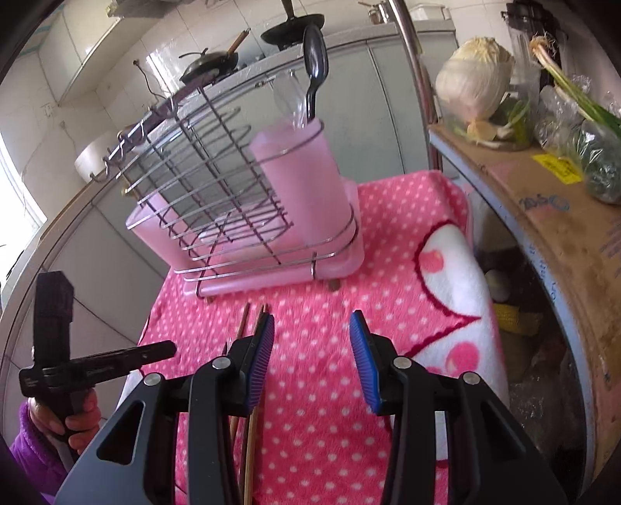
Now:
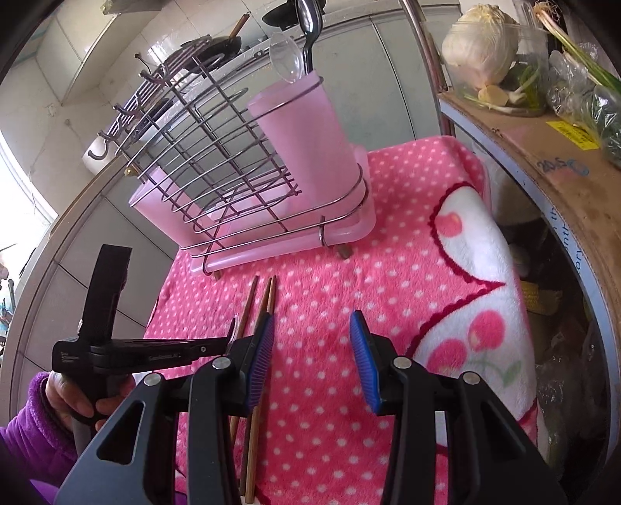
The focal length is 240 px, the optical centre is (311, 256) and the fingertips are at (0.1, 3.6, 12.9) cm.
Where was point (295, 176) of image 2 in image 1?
[290, 212]
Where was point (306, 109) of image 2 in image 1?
[307, 156]
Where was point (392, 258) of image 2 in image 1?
[378, 291]
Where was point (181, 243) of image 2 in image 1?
[175, 266]
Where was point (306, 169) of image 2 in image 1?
[302, 210]
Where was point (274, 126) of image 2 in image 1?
[276, 171]
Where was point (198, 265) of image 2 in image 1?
[192, 288]
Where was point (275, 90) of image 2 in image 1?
[278, 134]
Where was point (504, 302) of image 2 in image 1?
[479, 334]
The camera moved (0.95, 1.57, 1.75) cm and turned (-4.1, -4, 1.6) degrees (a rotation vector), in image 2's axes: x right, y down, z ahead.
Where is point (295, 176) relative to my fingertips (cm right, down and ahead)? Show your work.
In image 1: (290, 212)
Lens distortion: too large to triangulate
Estimated depth: about 19.8 cm
Right of the camera: about -1.4 cm
Down from the camera: about -6.8 cm
From the fingertips = (right, down, depth) - fingertips = (-1.4, -6.8, 19.8) - (0.1, 3.6, 12.9) = (-1.5, -10.4, 6.9) cm
Between the fingers? no
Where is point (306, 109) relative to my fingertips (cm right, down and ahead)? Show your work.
In image 1: (307, 156)
Lens distortion: too large to triangulate
Estimated depth: about 14.1 cm
Right of the camera: about -0.4 cm
Down from the camera: about -10.0 cm
From the fingertips = (right, down, depth) - fingertips = (-0.4, -10.0, 14.1) - (0.1, 3.6, 12.9) = (-0.5, -13.6, 1.2) cm
Between the fingers? no
